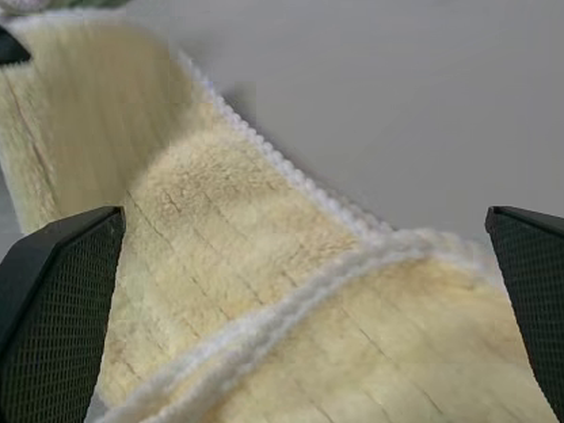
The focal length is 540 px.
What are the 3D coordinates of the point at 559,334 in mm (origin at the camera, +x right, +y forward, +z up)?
(41, 84, -18)

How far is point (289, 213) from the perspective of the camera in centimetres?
21.9

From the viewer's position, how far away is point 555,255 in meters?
0.085

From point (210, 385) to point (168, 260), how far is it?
6.0cm

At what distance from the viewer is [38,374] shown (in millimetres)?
65

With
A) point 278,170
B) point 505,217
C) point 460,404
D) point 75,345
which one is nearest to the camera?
point 75,345

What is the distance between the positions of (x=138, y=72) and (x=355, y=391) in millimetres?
185

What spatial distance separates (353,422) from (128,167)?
15.6 centimetres

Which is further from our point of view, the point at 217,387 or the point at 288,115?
the point at 288,115

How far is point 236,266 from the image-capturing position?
209mm

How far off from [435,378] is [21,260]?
0.411ft

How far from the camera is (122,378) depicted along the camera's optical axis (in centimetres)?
18.8

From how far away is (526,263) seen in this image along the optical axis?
0.093 metres

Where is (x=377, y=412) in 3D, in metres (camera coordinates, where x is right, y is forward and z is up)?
(0.027, 0.158, -0.057)

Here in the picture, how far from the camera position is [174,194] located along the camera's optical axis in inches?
9.33

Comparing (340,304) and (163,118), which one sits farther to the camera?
(163,118)

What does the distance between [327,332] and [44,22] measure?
18.7 centimetres

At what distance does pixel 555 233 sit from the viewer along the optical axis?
0.085 metres

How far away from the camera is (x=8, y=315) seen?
62 millimetres

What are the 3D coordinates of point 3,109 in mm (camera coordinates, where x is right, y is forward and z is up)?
(-120, 221, 44)

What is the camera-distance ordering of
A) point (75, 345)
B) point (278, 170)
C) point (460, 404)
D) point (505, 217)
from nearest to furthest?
point (75, 345)
point (505, 217)
point (460, 404)
point (278, 170)

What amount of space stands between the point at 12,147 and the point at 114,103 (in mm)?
52

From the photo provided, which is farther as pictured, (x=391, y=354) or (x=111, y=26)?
(x=111, y=26)
